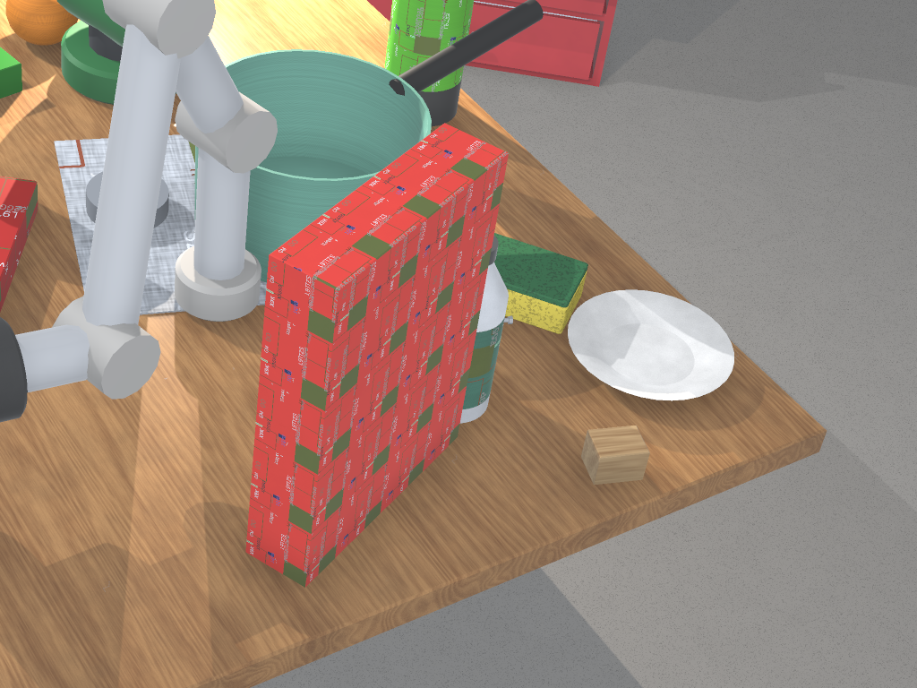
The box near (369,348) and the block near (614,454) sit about 28 cm from each other.
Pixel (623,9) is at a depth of 385 cm.
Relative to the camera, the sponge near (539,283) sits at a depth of 148 cm.
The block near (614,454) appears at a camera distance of 134 cm.
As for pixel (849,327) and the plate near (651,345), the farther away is pixel (849,327).
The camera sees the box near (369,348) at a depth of 114 cm.
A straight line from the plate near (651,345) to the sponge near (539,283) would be 11 cm long.
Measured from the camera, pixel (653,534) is 263 cm away.
